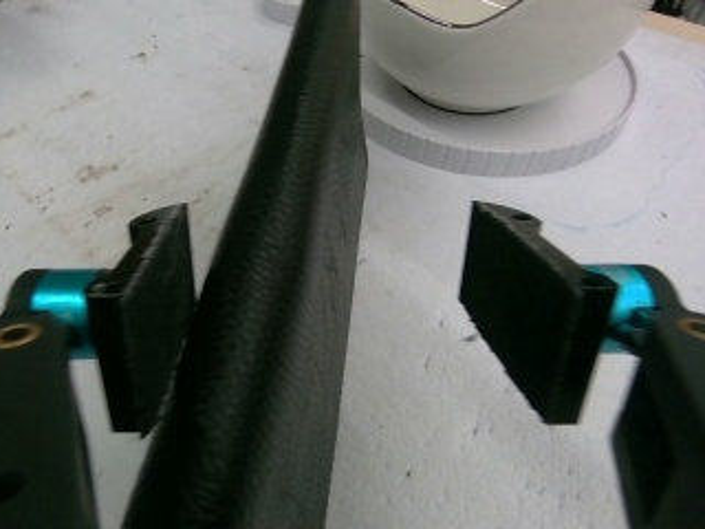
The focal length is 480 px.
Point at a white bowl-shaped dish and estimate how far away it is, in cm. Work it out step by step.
Pixel: (490, 60)
Opposite edges: (371, 56), (613, 56)
Span in pixels = 613 − 371 = 242 px
True span ≈ 10.7 cm
Distance from the camera = focal length × true span / span in pixels = 480 × 10.7 / 242 = 21.2 cm
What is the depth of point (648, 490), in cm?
6.4
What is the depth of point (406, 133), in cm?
24.2
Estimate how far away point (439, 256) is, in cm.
20.8
